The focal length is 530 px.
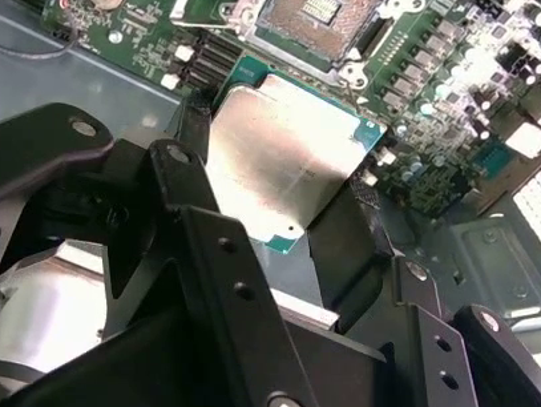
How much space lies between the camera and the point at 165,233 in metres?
0.095

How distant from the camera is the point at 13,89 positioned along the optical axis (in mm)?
254

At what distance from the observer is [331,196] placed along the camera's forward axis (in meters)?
0.158

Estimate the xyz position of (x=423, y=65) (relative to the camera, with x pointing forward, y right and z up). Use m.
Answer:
(0.326, 0.093, 0.084)

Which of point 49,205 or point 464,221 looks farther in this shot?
point 464,221

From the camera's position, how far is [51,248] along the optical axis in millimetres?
102

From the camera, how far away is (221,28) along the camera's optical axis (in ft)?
1.016

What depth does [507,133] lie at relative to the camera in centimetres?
33.3

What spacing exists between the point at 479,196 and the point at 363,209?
0.240 meters

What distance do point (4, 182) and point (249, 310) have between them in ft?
0.143

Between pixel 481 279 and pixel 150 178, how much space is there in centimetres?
24.9

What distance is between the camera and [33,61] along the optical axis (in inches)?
11.04

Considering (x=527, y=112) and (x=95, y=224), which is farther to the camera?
(x=527, y=112)

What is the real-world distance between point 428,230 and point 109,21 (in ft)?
0.814

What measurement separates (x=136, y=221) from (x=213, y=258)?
3.2cm

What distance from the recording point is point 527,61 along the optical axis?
31.9 cm

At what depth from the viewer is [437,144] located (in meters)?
0.363

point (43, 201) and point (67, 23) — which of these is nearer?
point (43, 201)

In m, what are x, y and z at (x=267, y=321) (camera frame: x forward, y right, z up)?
(0.079, 0.000, -0.017)

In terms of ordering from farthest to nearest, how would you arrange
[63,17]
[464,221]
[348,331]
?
[464,221]
[63,17]
[348,331]

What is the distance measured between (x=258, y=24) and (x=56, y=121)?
0.224m

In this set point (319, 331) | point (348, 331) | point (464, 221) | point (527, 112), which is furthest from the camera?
point (464, 221)

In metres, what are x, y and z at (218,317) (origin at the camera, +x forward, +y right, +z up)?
(0.074, -0.007, -0.016)
